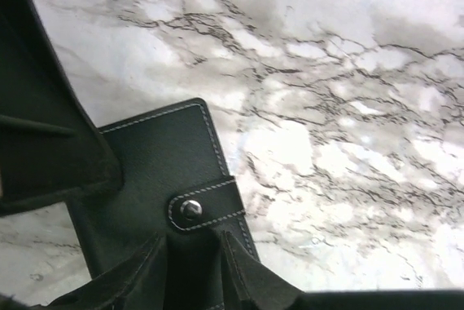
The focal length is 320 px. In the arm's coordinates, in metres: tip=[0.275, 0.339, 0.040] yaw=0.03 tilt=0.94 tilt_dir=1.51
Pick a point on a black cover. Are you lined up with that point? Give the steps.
Black cover: pixel (168, 151)
Spot straight below the gripper: (192, 239)
Gap right in the image ≈ -0.012 m
Gap up in the image ≈ 0.042 m
Image right, in the arm's axes = (cos(yaw), sin(yaw)) = (cos(0.03), sin(0.03)) = (1.000, 0.030)
Image up, in the arm's axes = (-sin(yaw), cos(yaw)) = (-0.030, 1.000)
Move = gap right * image right + gap up * image up = -0.012 * (1.000, 0.030) + 0.042 * (-0.030, 1.000) = (-0.013, 0.042) m
Target = tip + move = (0.275, 0.339) + (-0.013, 0.042) = (0.262, 0.381) m
Distance to move = sqrt((-0.013)^2 + 0.042^2) = 0.044 m
Lined up (within 0.02 m)? 0.044 >= 0.02, so no
